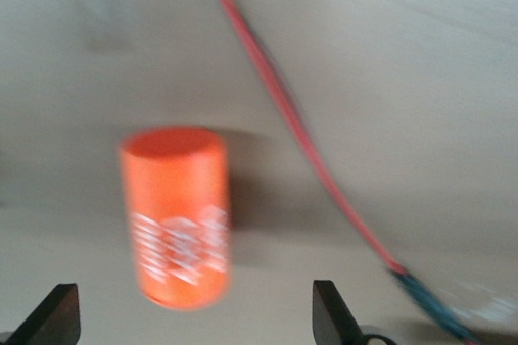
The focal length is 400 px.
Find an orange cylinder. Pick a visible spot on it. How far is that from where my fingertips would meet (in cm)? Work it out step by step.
Where the fingertips would meet: pixel (198, 290), depth ≈ 16.4 cm
Orange cylinder: pixel (175, 167), depth ≈ 17.1 cm
Forward = object depth - fingertip depth = 17.1 - 16.4 = 0.7 cm
Right of the fingertips ≈ -1.0 cm
Down from the fingertips ≈ -5.1 cm
Straight-line distance = √(forward² + right² + down²) = √(0.7² + (-1.0)² + (-5.1)²) = 5.2 cm
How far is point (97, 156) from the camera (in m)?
0.221
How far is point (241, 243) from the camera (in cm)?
22.8
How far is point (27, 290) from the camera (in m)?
0.266
